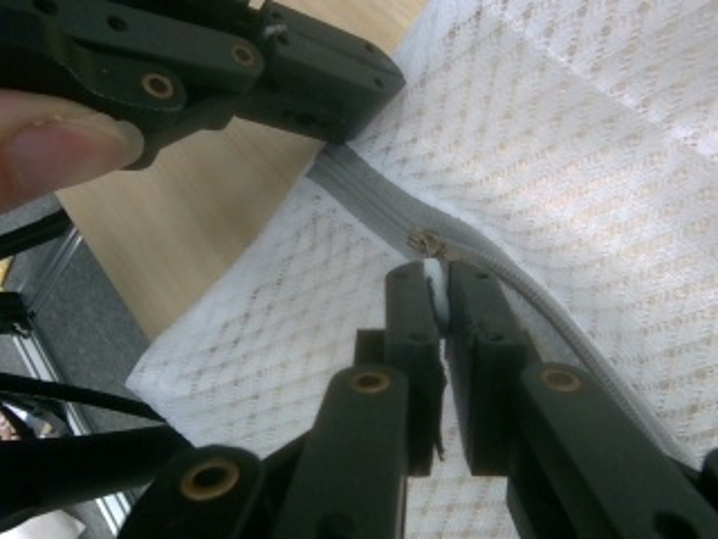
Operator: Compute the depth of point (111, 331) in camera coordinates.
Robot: That's 111.2cm.
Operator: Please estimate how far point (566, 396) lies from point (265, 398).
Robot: I get 10.4cm.
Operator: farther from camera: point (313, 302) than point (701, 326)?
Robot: Yes.
